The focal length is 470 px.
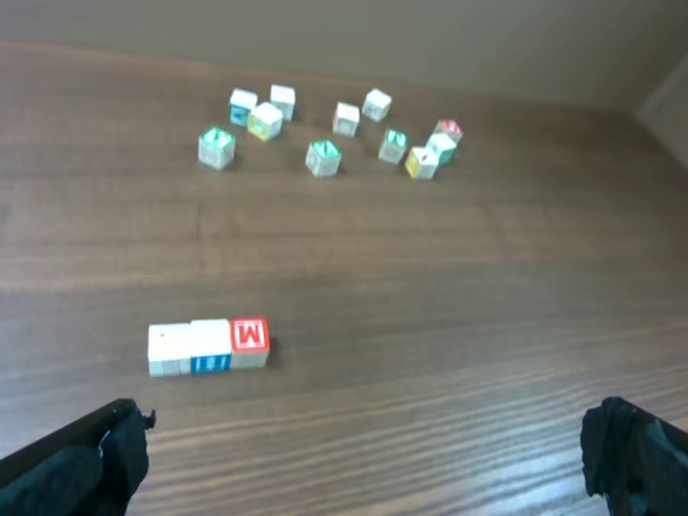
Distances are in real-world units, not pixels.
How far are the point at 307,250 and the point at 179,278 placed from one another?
131mm

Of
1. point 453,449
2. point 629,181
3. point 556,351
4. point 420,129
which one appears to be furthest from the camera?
point 629,181

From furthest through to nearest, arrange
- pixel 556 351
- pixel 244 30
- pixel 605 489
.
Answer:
pixel 244 30
pixel 556 351
pixel 605 489

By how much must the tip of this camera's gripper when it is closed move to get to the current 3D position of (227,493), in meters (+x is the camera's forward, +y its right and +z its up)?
(0.242, -0.088, -0.135)

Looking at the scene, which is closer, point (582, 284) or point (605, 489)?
point (605, 489)

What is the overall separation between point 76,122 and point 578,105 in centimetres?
90.3

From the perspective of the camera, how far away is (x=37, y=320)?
37.9 cm

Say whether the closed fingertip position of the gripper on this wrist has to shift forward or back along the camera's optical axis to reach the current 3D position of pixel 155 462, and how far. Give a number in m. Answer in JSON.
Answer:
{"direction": "forward", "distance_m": 0.243}

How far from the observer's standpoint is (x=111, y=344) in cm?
38.3

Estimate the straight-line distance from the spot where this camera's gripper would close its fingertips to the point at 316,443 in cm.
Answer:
30.3

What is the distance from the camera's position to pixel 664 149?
3.050 ft

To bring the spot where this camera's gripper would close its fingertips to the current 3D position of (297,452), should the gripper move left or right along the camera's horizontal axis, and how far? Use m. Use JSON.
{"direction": "left", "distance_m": 0.041}

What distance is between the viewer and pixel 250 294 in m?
0.446

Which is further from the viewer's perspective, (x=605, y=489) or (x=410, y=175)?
(x=410, y=175)

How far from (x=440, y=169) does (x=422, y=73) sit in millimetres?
223

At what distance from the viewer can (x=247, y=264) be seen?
467mm

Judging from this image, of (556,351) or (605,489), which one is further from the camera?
(556,351)

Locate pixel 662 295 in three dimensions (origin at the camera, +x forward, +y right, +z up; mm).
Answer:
(617, 444, -53)

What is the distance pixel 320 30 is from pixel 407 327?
0.463 metres

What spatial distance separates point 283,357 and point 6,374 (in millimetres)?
202

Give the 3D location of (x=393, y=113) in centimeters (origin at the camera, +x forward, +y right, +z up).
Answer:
(71.8, 7.8, 22.4)

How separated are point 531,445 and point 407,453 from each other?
0.126m

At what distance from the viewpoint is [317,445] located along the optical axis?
1.227 feet

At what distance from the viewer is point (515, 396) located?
1.484ft

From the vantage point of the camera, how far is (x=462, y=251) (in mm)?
563

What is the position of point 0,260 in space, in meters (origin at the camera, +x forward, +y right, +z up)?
(0.404, -0.288, -0.002)

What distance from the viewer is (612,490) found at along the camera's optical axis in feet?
0.281
